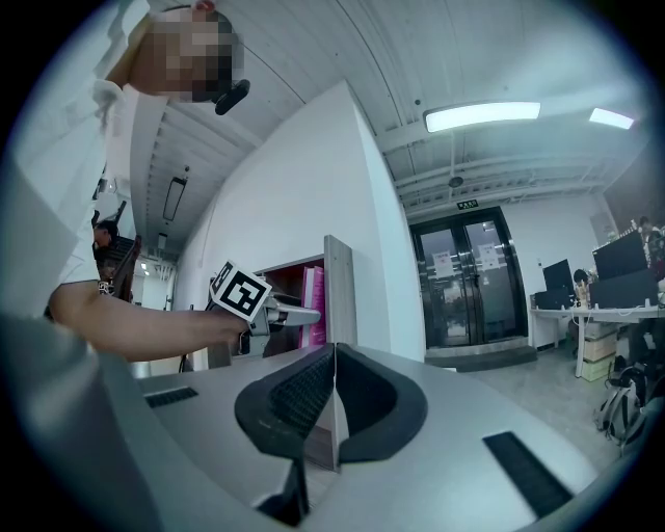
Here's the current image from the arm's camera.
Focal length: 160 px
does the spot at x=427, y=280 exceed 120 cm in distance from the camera yep
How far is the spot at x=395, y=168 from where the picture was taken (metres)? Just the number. 1.845
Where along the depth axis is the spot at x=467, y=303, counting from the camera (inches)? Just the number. 88.8
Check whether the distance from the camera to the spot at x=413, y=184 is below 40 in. nope
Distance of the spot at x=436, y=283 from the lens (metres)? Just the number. 2.627
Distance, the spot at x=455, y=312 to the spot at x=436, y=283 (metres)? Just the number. 0.634
